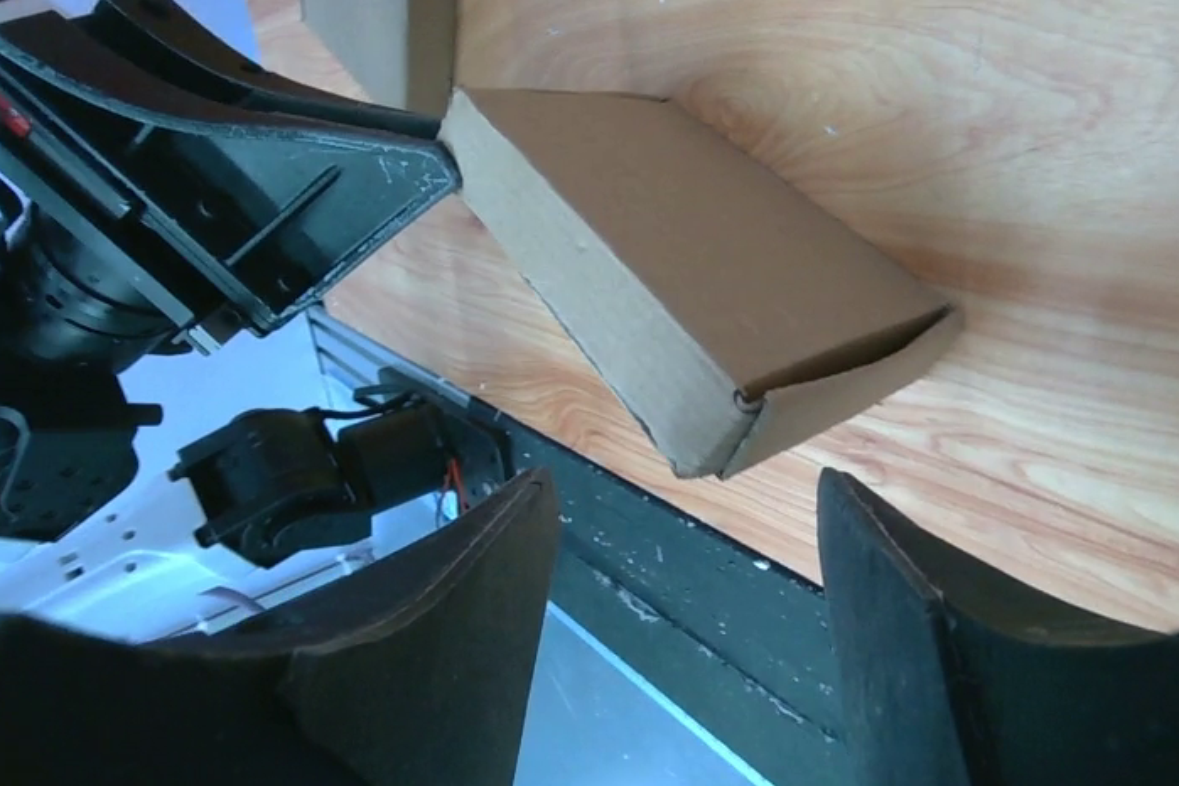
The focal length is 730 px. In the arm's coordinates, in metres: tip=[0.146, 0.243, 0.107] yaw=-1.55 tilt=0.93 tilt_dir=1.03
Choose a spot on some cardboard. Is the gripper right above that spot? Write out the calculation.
Cardboard: pixel (749, 326)
Going straight down, the gripper lands at: (694, 467)
Gap right in the image ~ -0.004 m
Gap up in the image ~ 0.025 m
Image right, in the arm's axes = (cos(yaw), sin(yaw)) = (cos(-1.55), sin(-1.55)) = (0.021, -1.000)
Image up, in the arm's axes = (-sin(yaw), cos(yaw)) = (1.000, 0.021)
Move = gap right * image right + gap up * image up = -0.004 * (0.021, -1.000) + 0.025 * (1.000, 0.021) = (0.025, 0.005) m
Goal = tip + move = (0.146, 0.243) + (0.025, 0.005) = (0.171, 0.248) m
Distance to move = sqrt(0.025**2 + 0.005**2) = 0.025 m
Lined up (within 0.02 m)? 0.025 >= 0.02, so no
